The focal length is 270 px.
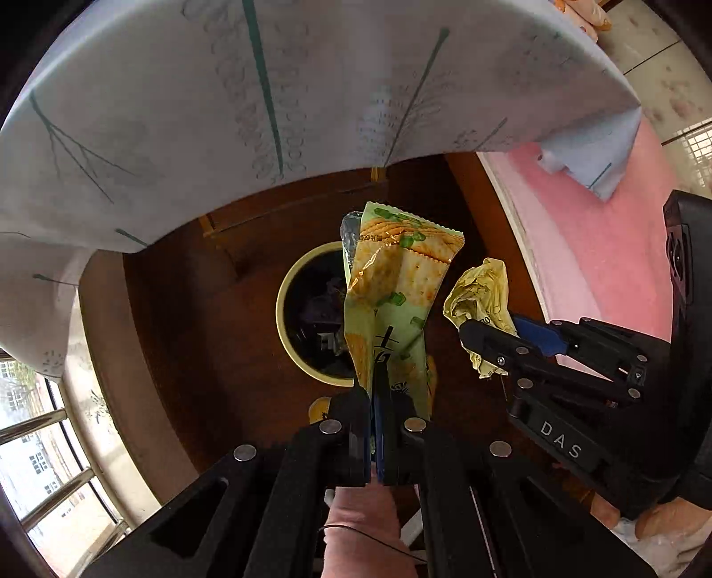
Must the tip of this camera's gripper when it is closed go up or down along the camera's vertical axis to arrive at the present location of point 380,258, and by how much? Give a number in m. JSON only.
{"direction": "up", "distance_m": 0.051}

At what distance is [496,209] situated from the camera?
1.744ft

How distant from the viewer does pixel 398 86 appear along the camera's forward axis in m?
0.114

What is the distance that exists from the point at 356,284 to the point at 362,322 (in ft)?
0.044

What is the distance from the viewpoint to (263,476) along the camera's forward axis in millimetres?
60

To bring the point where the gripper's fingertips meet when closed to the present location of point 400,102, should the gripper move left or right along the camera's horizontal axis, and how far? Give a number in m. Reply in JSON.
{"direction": "right", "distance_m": 0.020}

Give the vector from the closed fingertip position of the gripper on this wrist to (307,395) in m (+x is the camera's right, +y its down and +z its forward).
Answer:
(-0.153, 0.195, 0.528)

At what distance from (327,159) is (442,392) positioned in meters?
0.707

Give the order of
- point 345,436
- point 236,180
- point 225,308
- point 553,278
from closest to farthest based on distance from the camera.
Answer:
point 345,436 < point 236,180 < point 553,278 < point 225,308

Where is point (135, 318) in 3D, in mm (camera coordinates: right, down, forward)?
(-554, 31, 476)

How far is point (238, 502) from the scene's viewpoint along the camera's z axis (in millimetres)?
45

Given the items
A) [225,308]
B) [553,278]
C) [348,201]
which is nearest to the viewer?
[553,278]

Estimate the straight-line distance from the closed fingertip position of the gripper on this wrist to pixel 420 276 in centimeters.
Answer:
5.9

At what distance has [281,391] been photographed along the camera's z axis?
64.3 cm

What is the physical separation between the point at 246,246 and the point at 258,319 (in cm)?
19.2

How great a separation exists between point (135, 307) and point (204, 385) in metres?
0.268

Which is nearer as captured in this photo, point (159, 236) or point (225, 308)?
point (159, 236)

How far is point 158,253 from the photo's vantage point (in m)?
0.574

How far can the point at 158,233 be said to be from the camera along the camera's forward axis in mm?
165

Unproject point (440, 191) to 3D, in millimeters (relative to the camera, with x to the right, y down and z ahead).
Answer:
(226, -355, 779)

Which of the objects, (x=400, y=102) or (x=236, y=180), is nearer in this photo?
(x=400, y=102)

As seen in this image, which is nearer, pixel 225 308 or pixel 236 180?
pixel 236 180

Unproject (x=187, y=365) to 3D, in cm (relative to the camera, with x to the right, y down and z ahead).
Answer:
(-46.5, 15.5, 58.0)

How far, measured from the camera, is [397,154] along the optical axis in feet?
0.641

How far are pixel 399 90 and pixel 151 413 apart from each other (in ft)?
2.173

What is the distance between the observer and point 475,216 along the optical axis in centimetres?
62.3

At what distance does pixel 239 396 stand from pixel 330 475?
26.03 inches
